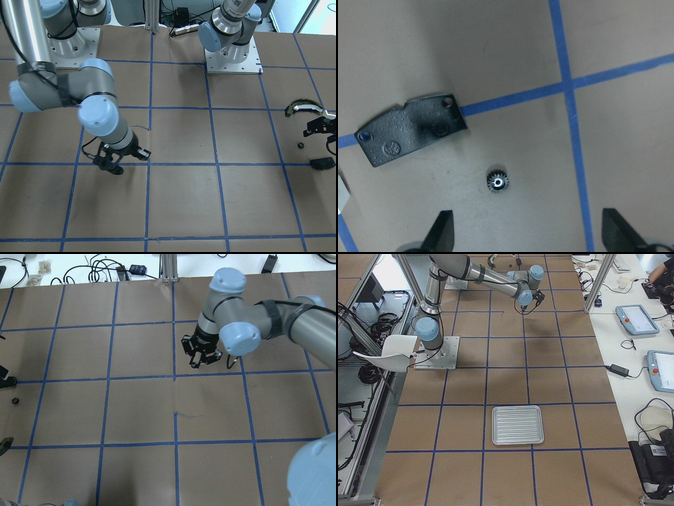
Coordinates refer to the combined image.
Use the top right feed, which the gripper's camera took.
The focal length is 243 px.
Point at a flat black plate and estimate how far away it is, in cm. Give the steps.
Position in the image: (412, 128)
Endpoints: (361, 147), (458, 105)
Span in the image = √((458 − 361)² + (147 − 105)²) = 106 px
Real span ≈ 9.1 cm
Depth = focal length × real span ÷ span in the image = 243 × 9.1 ÷ 106 = 20.9 cm
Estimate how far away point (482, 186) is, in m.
0.254
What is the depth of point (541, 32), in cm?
22.7
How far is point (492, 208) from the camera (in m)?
0.262
